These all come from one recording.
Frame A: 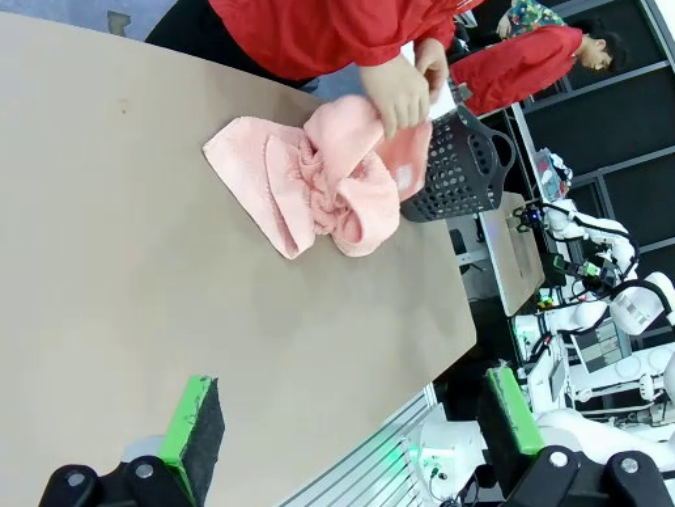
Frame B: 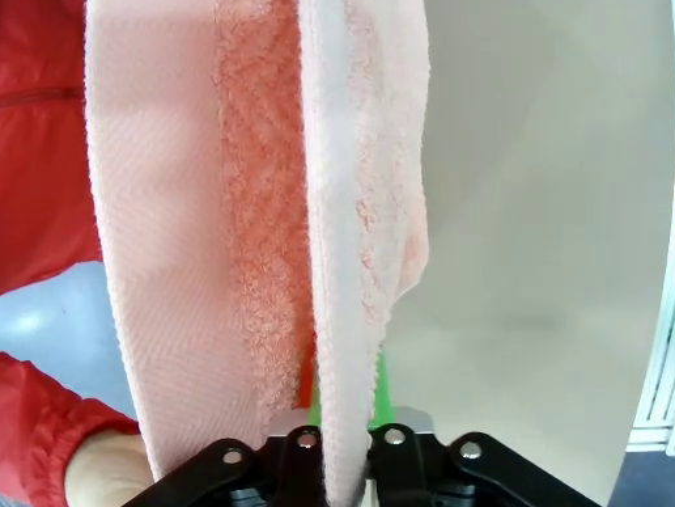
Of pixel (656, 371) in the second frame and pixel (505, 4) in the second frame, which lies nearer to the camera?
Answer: pixel (505, 4) in the second frame
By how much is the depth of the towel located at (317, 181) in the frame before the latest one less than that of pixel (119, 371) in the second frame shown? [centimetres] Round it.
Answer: 114 cm
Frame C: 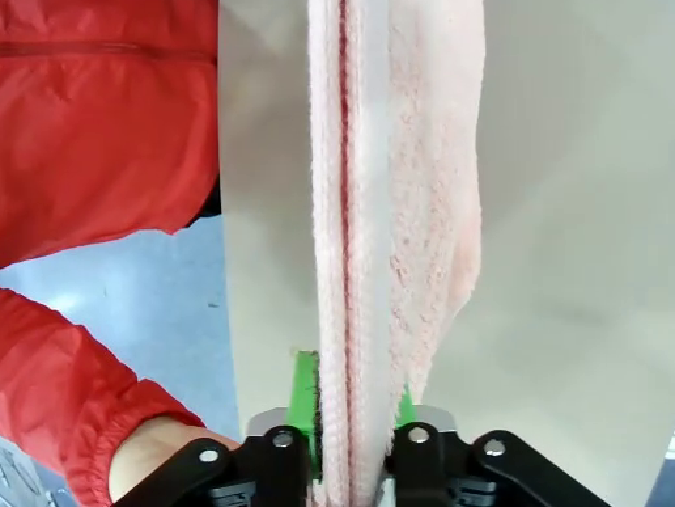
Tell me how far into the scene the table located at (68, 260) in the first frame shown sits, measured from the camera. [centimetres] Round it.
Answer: 40 cm
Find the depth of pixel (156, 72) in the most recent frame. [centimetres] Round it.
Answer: 47 cm
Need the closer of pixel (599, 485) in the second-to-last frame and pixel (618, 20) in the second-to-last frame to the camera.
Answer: pixel (618, 20) in the second-to-last frame
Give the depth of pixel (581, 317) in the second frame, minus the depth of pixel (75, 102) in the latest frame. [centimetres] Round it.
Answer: 6 cm
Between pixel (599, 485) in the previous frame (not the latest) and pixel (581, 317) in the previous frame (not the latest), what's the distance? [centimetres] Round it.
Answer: 25 cm
